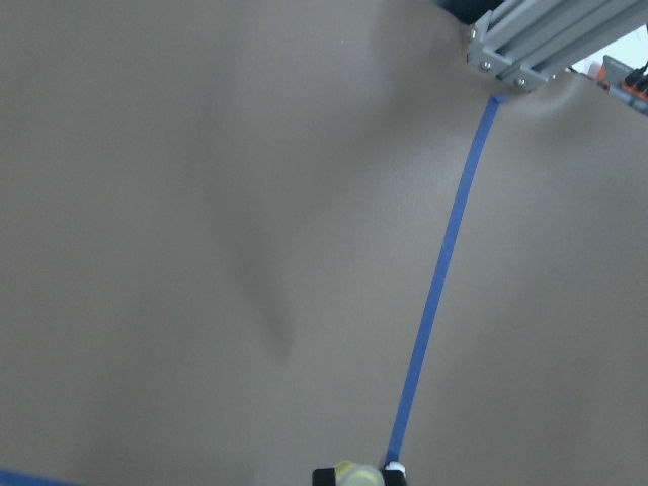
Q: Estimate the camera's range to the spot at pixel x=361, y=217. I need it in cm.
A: Around 35.2 cm.
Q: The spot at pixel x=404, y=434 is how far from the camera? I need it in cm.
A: Somewhere near 35.1 cm.
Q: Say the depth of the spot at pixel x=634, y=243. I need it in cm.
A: Somewhere near 40.8 cm.
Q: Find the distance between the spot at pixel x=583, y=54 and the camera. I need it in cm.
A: It's 32.7 cm away.
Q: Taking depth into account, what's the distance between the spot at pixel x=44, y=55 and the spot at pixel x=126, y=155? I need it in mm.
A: approx 82 mm
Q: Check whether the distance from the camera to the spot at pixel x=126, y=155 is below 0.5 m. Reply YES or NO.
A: YES
